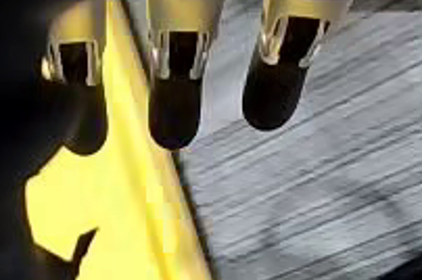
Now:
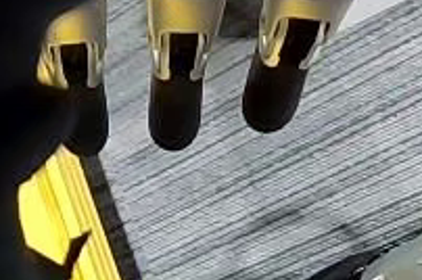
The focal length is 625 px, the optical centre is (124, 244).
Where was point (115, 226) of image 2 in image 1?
[190, 210]
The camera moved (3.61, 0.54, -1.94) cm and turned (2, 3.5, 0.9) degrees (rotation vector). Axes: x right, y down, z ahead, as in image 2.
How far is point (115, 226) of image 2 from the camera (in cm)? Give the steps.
In image 1: (190, 210)
Lens distortion: small
With the camera's turn undone = (190, 210) rotated by (-2, -3.5, -0.9) degrees = (151, 231)
Parallax in x = 151 - 115 = 36 px
Pixels from centre = 151 - 124 = 27 px
Depth = (focal length × move right - pixels from centre × move ahead) / parallax = (625 × 3.61 - 27 × (-1.94)) / 36 = (2256.25 - (-52.38)) / 36 = 2308.63 / 36 = 64.1 cm
